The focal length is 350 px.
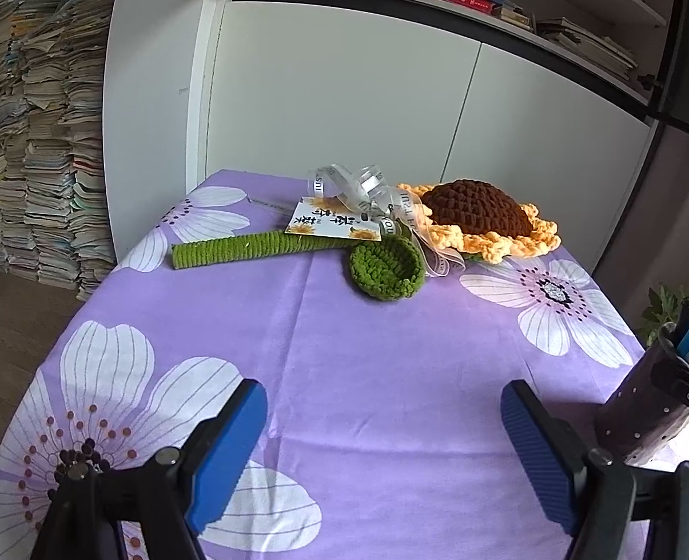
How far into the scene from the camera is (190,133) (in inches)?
24.44

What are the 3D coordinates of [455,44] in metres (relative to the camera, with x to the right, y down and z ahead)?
(0.201, -0.464, 0.549)

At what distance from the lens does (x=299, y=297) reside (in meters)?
0.29

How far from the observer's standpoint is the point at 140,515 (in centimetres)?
5.2

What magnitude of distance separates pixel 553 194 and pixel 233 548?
878mm

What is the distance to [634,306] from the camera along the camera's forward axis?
69.5cm

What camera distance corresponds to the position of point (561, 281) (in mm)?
400

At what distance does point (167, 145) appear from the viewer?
61.8cm

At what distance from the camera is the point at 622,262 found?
76.1 cm

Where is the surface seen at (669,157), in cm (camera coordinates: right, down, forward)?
(83.5, -34.2, 57.8)

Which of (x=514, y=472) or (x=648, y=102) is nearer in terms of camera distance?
(x=514, y=472)

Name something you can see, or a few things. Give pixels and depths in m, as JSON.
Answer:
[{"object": "purple floral cloth", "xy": [387, 376], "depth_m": 0.236}, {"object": "crochet sunflower", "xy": [478, 215], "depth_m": 0.341}]

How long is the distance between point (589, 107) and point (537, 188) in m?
0.24

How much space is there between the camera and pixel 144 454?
0.16 m

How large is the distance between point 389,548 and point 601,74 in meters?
0.93

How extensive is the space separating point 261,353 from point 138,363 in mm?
89

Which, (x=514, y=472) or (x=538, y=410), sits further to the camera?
(x=514, y=472)

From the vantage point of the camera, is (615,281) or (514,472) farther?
(615,281)
